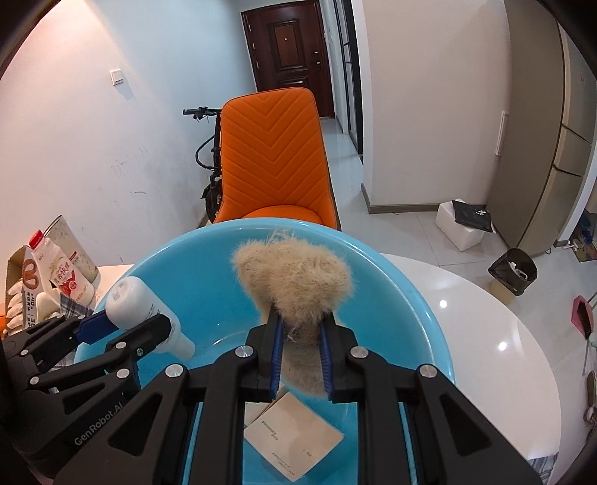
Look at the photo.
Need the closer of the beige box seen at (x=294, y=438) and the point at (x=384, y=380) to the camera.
the point at (x=384, y=380)
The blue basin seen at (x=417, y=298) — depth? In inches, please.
about 5.3 inches
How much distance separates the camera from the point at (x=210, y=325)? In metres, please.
about 0.255 metres
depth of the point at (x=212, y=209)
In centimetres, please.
about 153.1 centimetres
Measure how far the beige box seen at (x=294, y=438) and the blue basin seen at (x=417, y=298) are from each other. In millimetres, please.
about 135 millimetres
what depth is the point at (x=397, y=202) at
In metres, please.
about 1.443 metres
